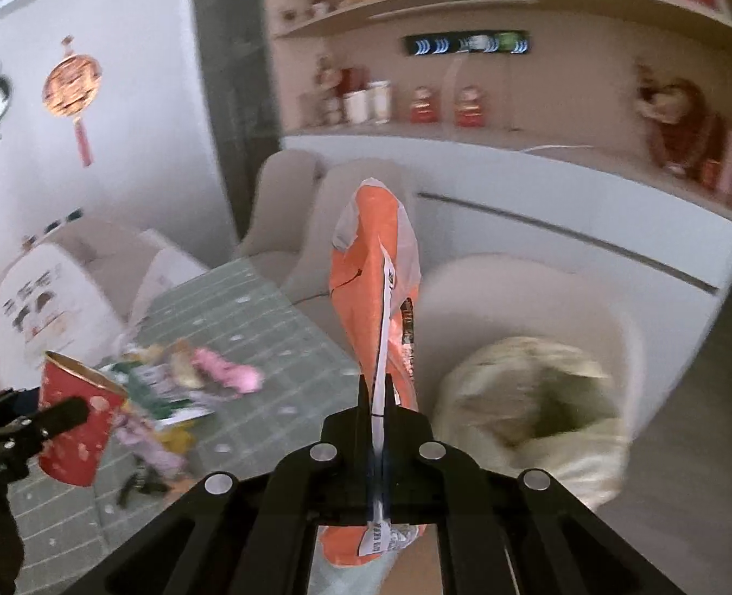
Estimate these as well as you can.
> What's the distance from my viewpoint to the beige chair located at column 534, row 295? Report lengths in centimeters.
roughly 41.3 centimeters
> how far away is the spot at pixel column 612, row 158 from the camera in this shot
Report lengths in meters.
roughly 0.656 meters
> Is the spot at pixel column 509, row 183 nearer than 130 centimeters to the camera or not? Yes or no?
yes
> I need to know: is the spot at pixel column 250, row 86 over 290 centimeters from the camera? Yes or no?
no
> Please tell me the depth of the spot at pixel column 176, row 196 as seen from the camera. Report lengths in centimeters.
roughly 185.1 centimeters
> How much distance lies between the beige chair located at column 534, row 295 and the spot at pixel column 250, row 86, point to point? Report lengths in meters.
roughly 1.587 meters
